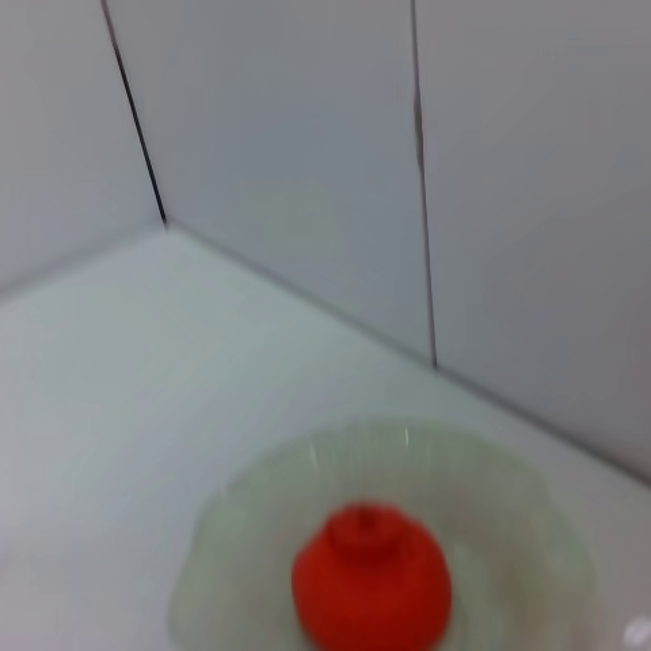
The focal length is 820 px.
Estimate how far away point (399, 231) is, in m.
0.594
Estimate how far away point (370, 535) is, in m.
0.430
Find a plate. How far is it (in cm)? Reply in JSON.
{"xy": [240, 514], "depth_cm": 48.6}
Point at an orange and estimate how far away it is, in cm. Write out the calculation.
Position in the image: (369, 577)
Endpoints: (292, 577), (449, 577)
Size in the image = 449 − 292 = 157 px
True size ≈ 8.5 cm
Distance from the camera = focal length × true size / size in the image = 820 × 8.5 / 157 = 44.4 cm
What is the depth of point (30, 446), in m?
0.633
